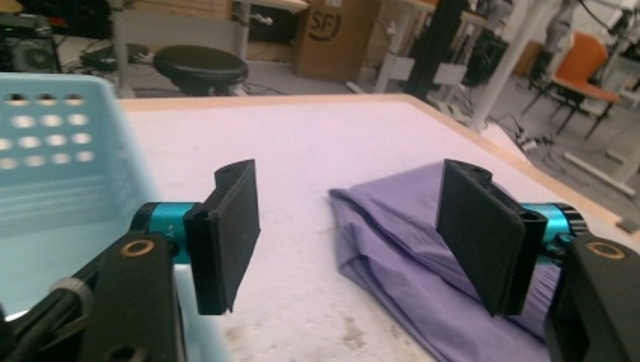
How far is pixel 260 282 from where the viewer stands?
0.228 metres

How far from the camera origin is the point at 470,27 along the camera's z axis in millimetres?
2360

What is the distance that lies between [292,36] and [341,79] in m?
0.529

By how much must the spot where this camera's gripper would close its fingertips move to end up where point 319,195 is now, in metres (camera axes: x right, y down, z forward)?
(-0.010, 0.007, 0.214)

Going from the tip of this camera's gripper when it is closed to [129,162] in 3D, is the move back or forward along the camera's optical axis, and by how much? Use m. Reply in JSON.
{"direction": "forward", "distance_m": 0.078}

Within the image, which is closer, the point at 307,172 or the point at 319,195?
the point at 319,195

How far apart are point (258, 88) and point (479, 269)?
2265 millimetres

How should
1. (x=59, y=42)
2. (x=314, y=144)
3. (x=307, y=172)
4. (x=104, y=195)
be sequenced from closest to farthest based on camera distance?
(x=104, y=195)
(x=307, y=172)
(x=314, y=144)
(x=59, y=42)

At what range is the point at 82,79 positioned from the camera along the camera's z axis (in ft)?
0.756

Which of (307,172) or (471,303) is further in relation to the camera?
(307,172)

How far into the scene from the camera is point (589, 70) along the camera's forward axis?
305.7 cm

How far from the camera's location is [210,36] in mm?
1734

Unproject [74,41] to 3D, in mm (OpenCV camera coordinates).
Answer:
(-1627, -925, 2153)

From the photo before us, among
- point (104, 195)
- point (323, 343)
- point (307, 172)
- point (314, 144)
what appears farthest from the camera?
point (314, 144)

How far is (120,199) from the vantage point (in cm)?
24.2

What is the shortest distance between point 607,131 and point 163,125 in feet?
13.512

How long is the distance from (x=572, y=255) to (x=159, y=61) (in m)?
1.231

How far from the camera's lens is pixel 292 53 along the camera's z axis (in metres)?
2.693

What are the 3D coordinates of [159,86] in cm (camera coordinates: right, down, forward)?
(-91.8, -53.7, 185.9)

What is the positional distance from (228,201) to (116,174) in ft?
0.679

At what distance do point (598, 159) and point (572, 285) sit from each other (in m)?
3.444

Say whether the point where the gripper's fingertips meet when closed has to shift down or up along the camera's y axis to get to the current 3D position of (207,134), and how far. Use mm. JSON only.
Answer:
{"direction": "up", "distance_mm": 59}

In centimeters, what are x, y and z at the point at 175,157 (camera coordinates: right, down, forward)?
(-14.2, -2.3, 32.3)

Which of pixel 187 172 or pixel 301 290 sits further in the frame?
pixel 187 172

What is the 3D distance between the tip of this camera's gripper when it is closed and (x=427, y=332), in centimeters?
15.5

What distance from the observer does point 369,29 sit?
253.0cm

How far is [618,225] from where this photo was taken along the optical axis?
0.468 meters
